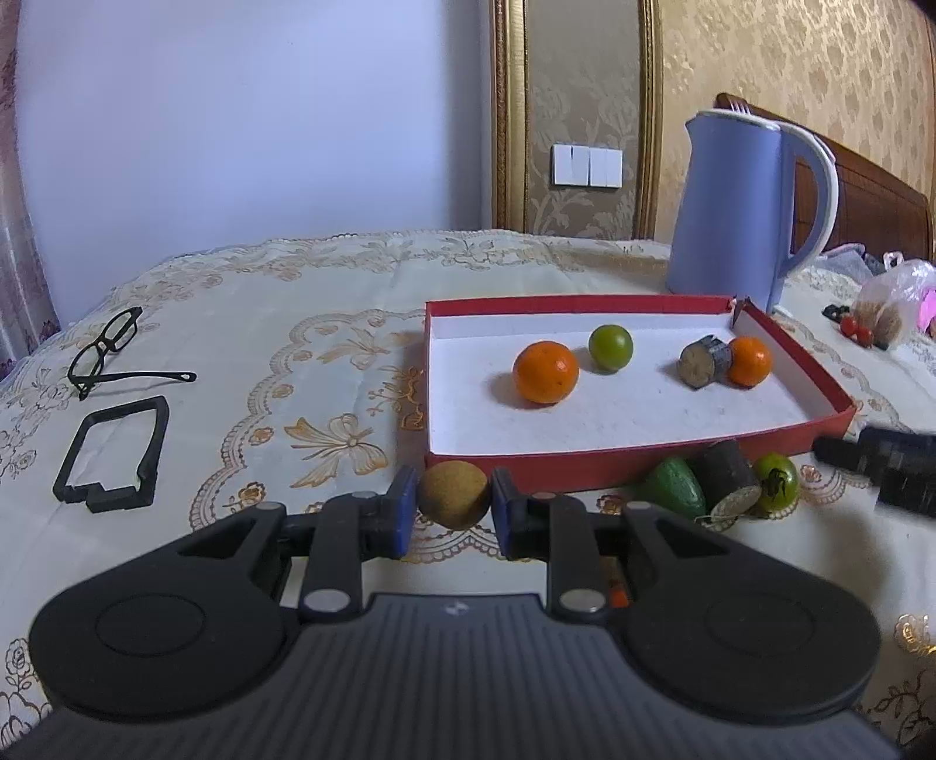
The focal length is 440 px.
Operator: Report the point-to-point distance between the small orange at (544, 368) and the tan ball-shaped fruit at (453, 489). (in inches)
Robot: 6.3
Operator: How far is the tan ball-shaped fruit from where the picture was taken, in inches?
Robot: 5.1
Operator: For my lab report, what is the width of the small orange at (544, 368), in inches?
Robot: 1.7
